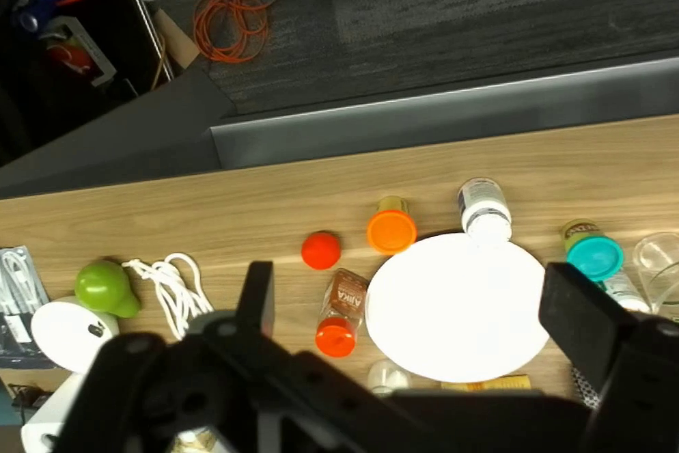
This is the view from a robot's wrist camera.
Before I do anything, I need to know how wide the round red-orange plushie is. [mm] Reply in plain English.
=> The round red-orange plushie: about 46 millimetres.
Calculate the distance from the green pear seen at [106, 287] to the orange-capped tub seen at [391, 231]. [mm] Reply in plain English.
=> Close to 375 millimetres.
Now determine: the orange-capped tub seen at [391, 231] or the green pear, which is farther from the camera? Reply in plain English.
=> The green pear, I'd say.
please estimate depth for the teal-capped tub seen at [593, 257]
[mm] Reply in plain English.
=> Approximately 502 millimetres.
